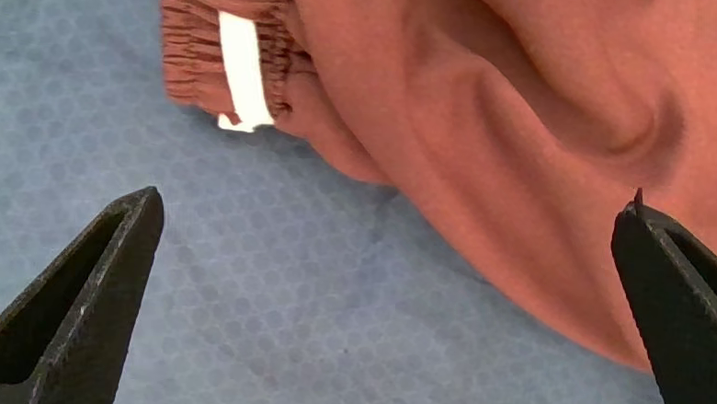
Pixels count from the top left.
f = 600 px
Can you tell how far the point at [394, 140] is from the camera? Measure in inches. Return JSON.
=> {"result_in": 7.3}
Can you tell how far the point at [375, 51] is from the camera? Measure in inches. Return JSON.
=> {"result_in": 7.0}
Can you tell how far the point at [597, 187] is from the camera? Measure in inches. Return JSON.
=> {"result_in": 7.7}
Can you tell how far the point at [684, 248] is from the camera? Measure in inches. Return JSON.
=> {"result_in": 4.1}
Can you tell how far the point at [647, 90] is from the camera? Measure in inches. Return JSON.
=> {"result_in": 8.2}
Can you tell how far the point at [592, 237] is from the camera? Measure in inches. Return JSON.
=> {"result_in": 7.8}
